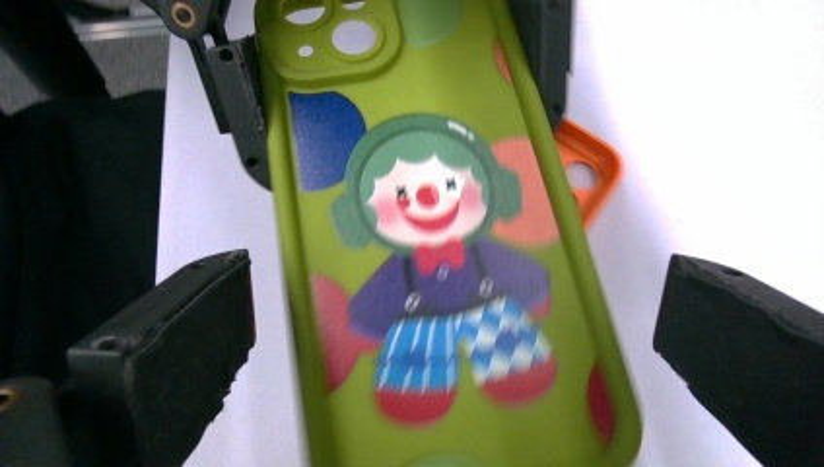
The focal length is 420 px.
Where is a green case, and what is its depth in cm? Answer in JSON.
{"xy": [461, 370], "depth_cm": 9.4}
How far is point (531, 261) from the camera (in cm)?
10.4
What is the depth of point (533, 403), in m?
0.094
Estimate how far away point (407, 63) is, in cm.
11.9
